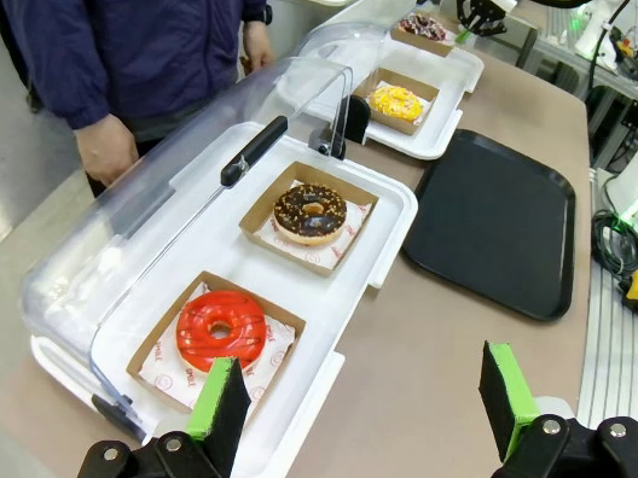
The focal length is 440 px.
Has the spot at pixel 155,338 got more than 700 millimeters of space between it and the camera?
no
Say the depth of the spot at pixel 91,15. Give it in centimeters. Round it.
About 50 centimeters from the camera.
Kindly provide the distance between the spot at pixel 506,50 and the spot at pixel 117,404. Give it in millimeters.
That's roughly 2535 millimeters.
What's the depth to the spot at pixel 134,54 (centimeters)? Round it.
That's 57 centimeters.
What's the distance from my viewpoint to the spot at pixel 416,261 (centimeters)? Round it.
The spot at pixel 416,261 sits about 55 centimeters away.
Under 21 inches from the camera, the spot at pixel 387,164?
no
